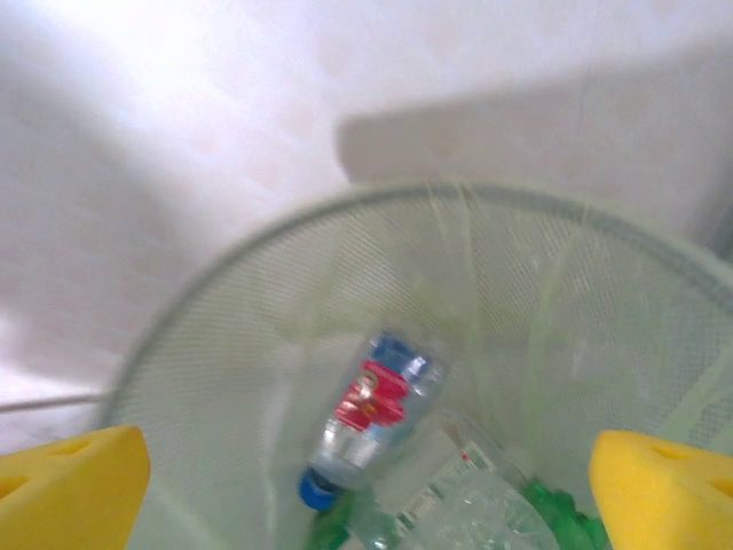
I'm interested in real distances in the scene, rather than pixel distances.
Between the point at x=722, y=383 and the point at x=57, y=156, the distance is 38.4 centimetres.
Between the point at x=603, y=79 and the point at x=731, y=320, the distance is 18.6 centimetres.
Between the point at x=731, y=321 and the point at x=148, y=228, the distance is 36.0 centimetres.
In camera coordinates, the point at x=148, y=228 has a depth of 34.8 centimetres.
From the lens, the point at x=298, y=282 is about 26.5 centimetres away.
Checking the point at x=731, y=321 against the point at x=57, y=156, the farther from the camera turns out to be the point at x=57, y=156.
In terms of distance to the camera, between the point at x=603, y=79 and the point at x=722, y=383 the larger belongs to the point at x=603, y=79.
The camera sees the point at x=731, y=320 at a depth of 16.8 centimetres.
